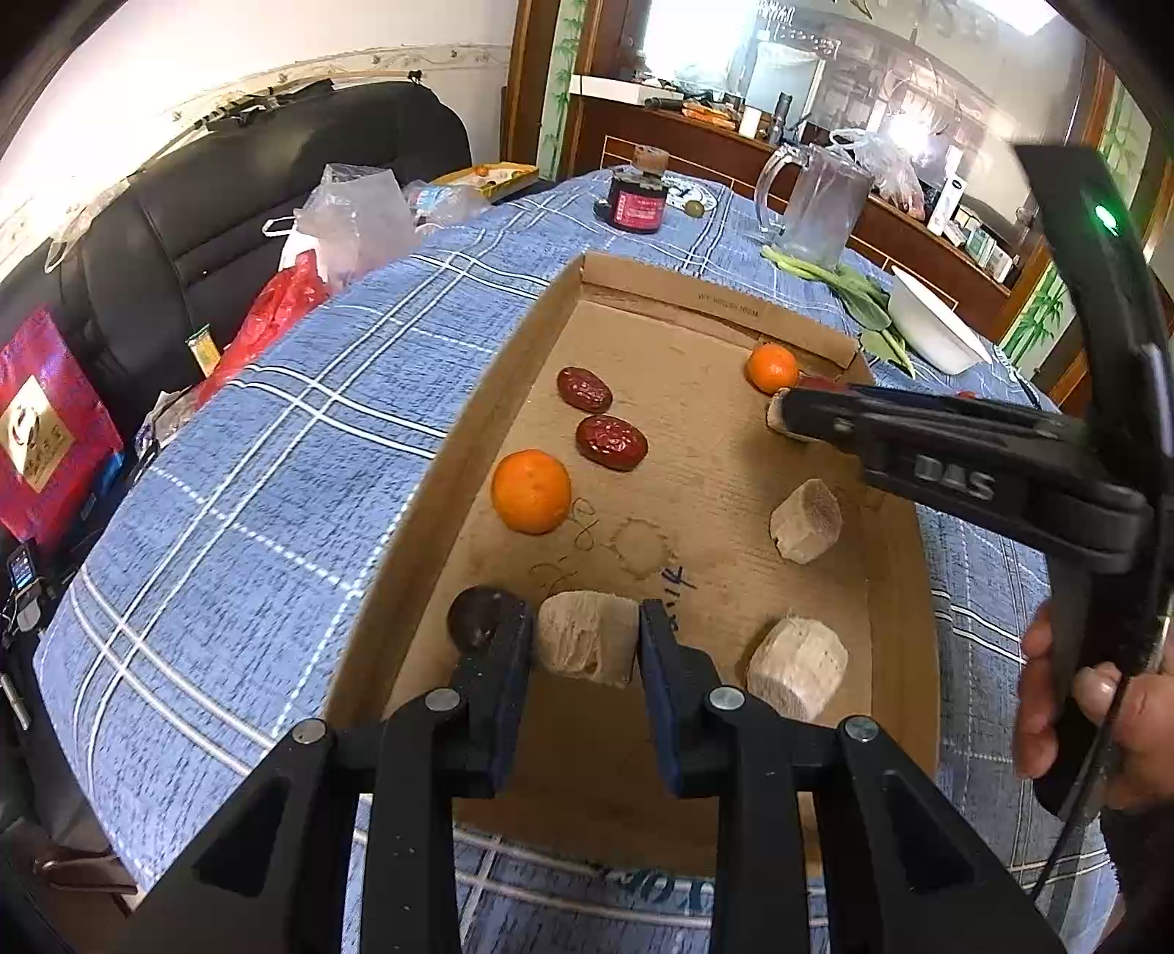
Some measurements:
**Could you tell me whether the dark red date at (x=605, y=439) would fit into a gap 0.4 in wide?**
No.

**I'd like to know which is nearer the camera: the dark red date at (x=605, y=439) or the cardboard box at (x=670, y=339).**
I'd say the dark red date.

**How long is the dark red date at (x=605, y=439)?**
It measures roughly 1.2 in.

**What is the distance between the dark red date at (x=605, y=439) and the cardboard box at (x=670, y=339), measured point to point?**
I get 4.8 in.

